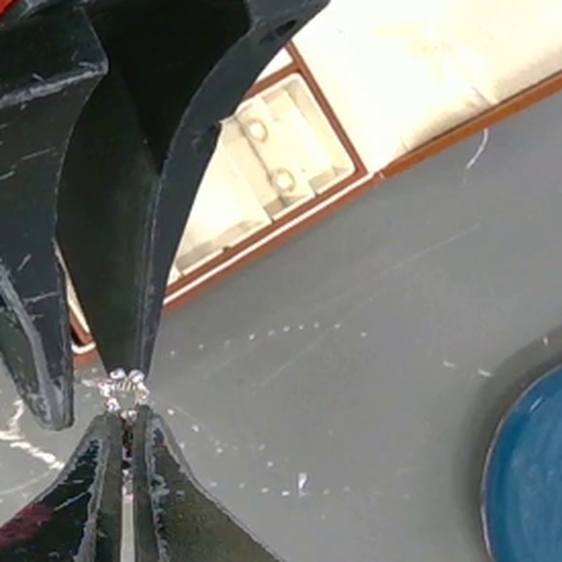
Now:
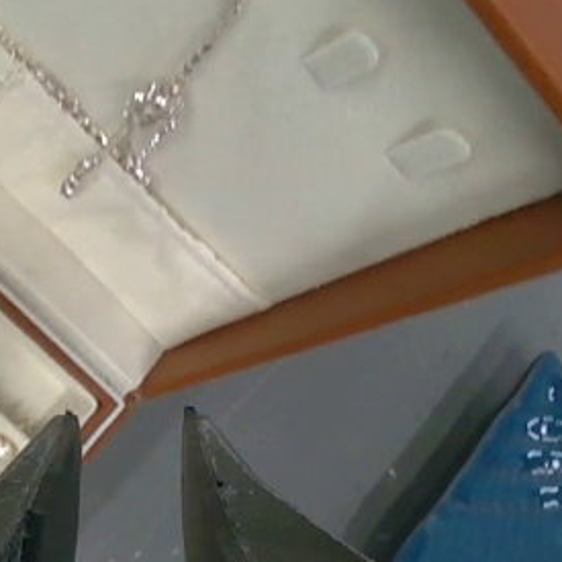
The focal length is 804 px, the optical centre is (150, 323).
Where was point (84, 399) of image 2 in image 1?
[347, 163]
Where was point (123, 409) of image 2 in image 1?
[371, 178]
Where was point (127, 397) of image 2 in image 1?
[375, 173]
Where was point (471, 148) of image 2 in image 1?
out of view
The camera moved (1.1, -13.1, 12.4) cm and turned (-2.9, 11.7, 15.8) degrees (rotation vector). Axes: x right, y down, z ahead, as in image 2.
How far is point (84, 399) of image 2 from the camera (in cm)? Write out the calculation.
In image 1: (347, 163)
Lens distortion: small
Without the rotation = (347, 163) rotated by (2.9, -11.7, -15.8) degrees = (127, 100)
Parallax in y = 100 - 399 = -299 px
Pixels from centre = 100 - 323 = -223 px
Depth = (focal length * move down - pixels from centre * move ahead) / parallax = (804 * (-13.1) - (-223) * 12.4) / (-299) = (-10532.4 - (-2765.2)) / (-299) = -7767.2 / (-299) = 26.0 cm
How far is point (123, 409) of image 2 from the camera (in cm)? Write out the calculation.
In image 1: (371, 178)
Lens distortion: small
Without the rotation = (371, 178) rotated by (2.9, -11.7, -15.8) degrees = (153, 109)
Parallax in y = 109 - 409 = -300 px
Pixels from centre = 109 - 323 = -214 px
Depth = (focal length * move down - pixels from centre * move ahead) / parallax = (804 * (-13.1) - (-214) * 12.4) / (-300) = (-10532.4 - (-2653.6)) / (-300) = -7878.8 / (-300) = 26.3 cm
